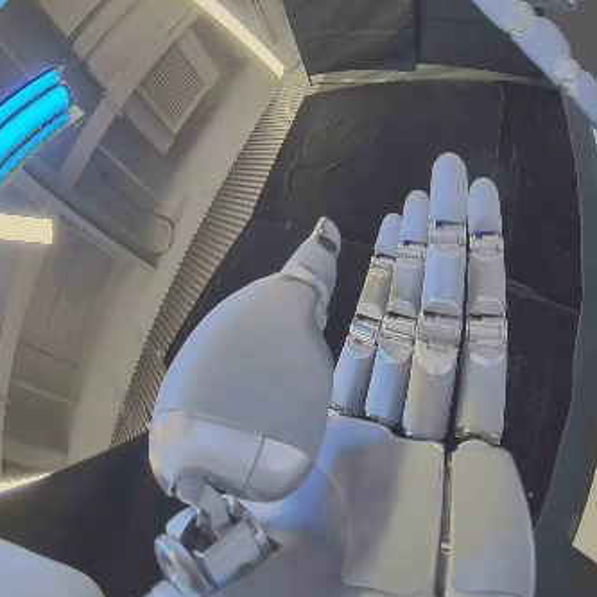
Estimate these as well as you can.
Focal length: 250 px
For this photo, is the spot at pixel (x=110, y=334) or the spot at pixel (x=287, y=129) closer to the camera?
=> The spot at pixel (x=287, y=129)
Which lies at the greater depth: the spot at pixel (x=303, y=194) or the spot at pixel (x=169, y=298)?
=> The spot at pixel (x=169, y=298)
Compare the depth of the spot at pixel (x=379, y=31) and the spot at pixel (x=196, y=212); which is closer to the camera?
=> The spot at pixel (x=379, y=31)
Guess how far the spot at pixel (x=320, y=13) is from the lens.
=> About 2.9 feet
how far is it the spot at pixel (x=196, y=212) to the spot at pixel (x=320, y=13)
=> About 4.0 feet
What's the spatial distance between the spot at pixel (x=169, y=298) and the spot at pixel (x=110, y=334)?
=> About 2.5 feet
